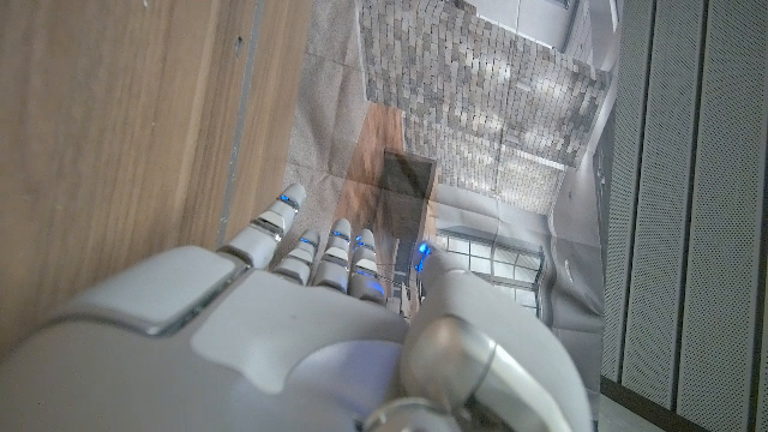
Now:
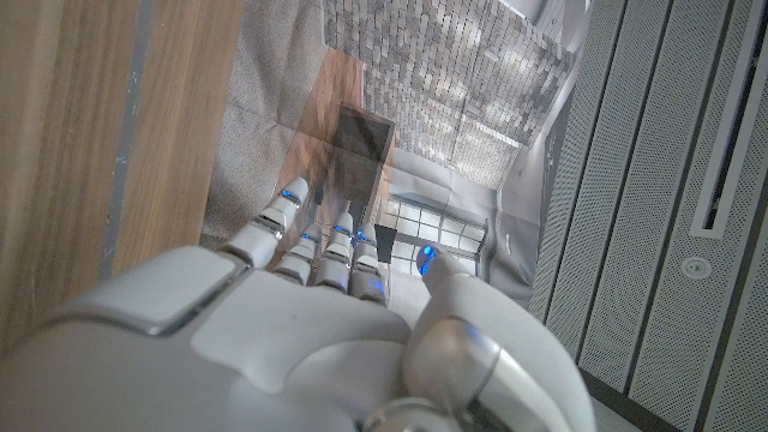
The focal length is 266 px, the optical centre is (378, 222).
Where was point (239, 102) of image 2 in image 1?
[296, 160]
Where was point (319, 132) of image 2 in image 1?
[366, 178]
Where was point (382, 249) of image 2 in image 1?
hidden
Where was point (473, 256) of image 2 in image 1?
[531, 286]
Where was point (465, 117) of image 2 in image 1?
[504, 146]
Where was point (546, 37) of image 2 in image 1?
[577, 61]
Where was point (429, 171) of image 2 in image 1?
[474, 202]
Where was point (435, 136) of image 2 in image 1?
[476, 168]
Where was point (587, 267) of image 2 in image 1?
[663, 291]
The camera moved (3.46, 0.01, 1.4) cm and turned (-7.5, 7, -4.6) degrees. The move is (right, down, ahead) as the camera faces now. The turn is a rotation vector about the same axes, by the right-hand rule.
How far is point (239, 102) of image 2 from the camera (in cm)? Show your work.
In image 1: (296, 160)
Lens distortion: small, but non-square pixels can throw off triangulation
Estimated depth ≈ 48.5 cm
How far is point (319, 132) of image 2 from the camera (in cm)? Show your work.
In image 1: (366, 178)
Lens distortion: small
Corrected for the turn = (366, 178) rotated by (7.5, -7, 4.6) degrees = (337, 138)
Shift in x = 337 − 319 = 18 px
Pixels from centre = 337 − 378 = -41 px
Depth = (focal length × move right − pixels from centre × move ahead) ÷ shift = (266 × 3.46 − (-41) × 1.4) ÷ 18 = (920.36 − (-57.4)) ÷ 18 = 977.76 ÷ 18 = 54.3 cm
